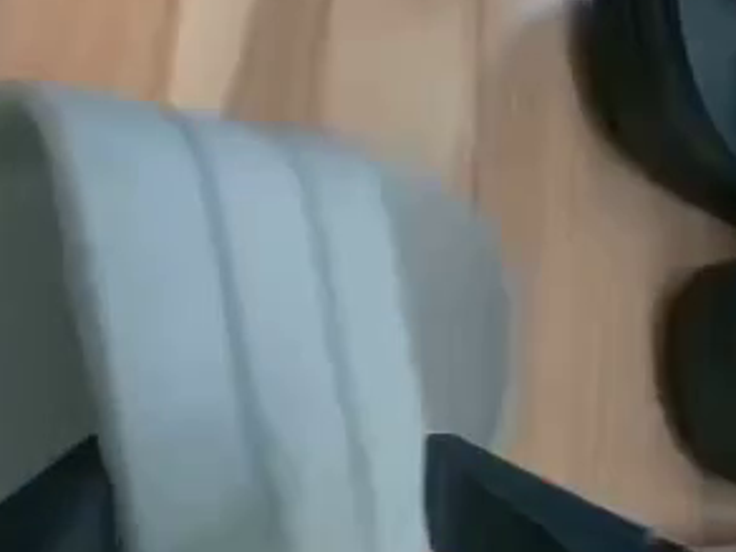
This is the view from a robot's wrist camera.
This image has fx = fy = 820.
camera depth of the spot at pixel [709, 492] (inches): 11.6
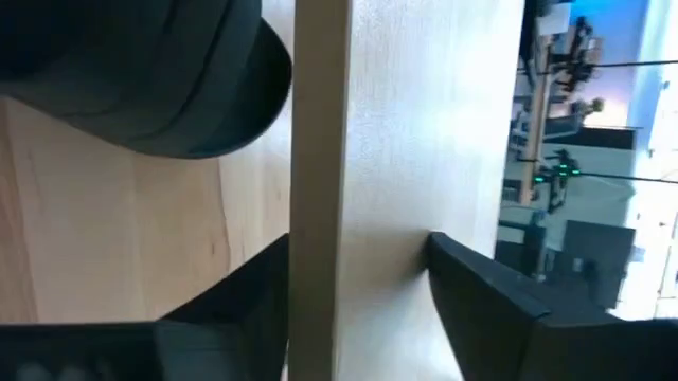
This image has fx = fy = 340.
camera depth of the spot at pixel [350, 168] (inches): 2.6
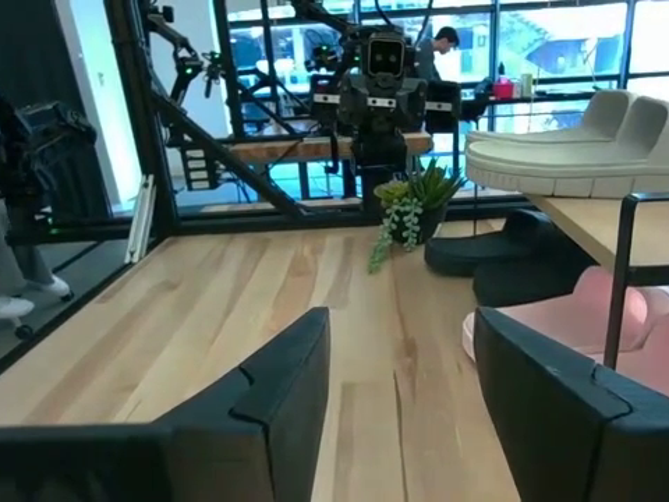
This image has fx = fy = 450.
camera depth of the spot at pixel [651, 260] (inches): 8.3
